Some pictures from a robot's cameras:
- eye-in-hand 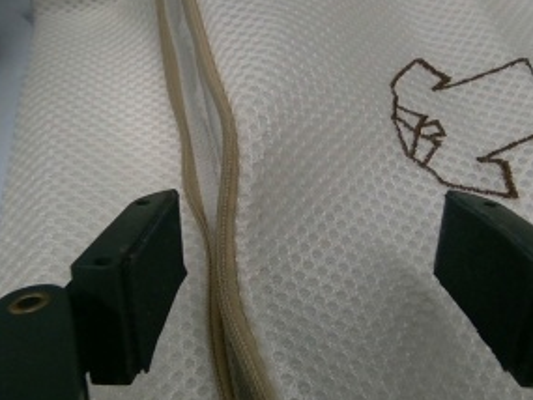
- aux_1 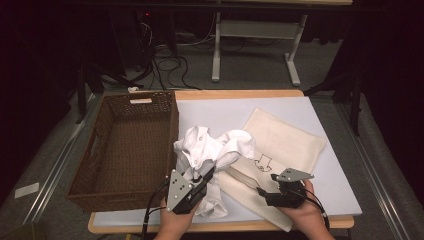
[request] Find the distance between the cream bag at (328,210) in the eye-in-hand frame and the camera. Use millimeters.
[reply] 122 mm
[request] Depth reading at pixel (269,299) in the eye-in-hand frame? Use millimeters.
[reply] 111 mm
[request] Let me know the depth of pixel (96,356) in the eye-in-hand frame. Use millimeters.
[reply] 70 mm
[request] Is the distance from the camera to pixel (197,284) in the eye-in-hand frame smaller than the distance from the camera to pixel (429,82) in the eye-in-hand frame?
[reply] yes
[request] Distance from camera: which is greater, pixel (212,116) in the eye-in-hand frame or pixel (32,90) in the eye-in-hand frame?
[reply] pixel (32,90) in the eye-in-hand frame
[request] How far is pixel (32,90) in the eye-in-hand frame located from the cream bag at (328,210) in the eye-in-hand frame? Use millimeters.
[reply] 130 mm
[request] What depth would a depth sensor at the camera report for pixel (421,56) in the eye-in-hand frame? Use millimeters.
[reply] 156 mm
